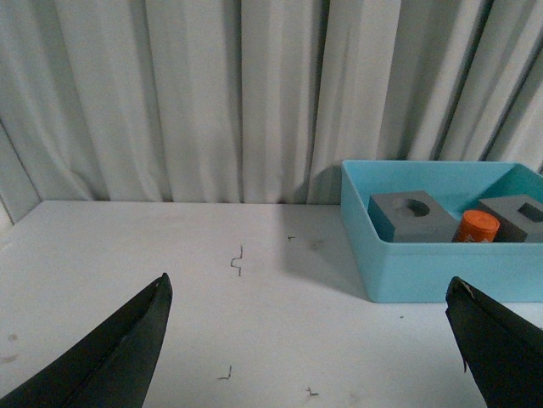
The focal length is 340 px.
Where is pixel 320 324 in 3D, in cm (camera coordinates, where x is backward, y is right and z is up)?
(-41.5, 6.0, -14.1)

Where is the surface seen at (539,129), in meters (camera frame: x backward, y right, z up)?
(-0.567, 0.452, 0.134)

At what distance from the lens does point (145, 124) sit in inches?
22.24

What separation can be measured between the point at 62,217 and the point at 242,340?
0.423m

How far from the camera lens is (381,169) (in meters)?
0.587

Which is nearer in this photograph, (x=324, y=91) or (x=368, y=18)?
(x=368, y=18)

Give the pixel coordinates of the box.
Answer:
(424, 268)

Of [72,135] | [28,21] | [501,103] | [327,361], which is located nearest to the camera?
[327,361]

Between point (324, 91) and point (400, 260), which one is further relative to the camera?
point (324, 91)

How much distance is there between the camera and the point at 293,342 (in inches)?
15.49

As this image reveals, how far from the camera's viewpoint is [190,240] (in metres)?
0.552

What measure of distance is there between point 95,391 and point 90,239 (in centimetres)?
55.3

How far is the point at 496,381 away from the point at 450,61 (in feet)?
1.773

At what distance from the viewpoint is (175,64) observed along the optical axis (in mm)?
500

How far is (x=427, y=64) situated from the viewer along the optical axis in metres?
0.518

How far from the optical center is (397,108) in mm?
556

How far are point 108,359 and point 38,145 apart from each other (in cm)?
64.6

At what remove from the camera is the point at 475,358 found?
0.285 ft
